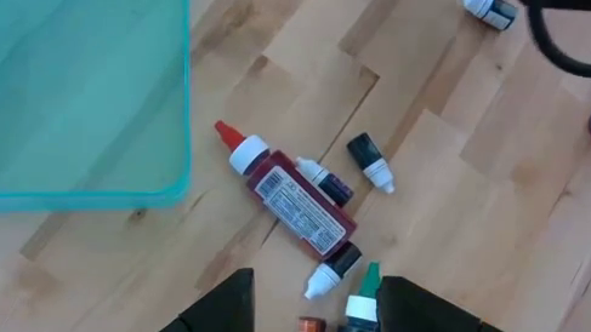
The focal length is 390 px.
Input: Does the red bottle seen at column 294, row 206 fall outside a 1 cm band around the gripper's pointing axis? (Note: this means strictly more than that distance away.)
(1) Yes (2) No
Output: 1
Input: So in this shot, is the translucent teal tray seen at column 38, row 107 right or left of the red bottle seen at column 294, row 206?
(1) left (2) right
Output: 1
Input: Judging by the image, which way, down or up, should the translucent teal tray seen at column 38, row 107 go to reach the red bottle seen at column 294, row 206?
(1) up (2) down
Output: 2
